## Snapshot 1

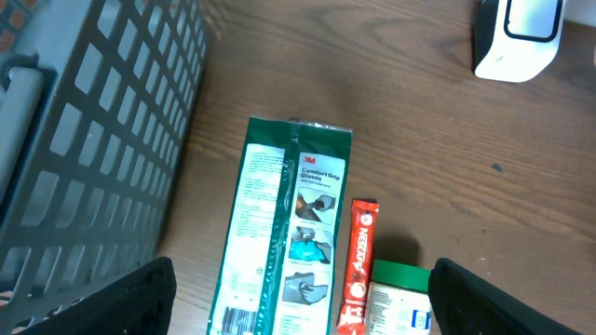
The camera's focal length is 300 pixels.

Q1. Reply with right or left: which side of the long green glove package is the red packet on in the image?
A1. right

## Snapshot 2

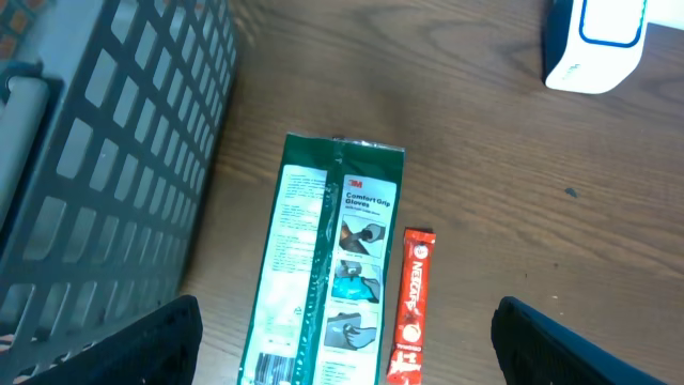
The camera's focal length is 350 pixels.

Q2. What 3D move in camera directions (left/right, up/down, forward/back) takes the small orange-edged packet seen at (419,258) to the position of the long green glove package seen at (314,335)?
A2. left by 11.0 centimeters / down by 7.0 centimeters / back by 3.0 centimeters

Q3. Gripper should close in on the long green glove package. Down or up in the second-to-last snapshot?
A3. down

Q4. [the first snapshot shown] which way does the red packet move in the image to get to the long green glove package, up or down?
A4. down

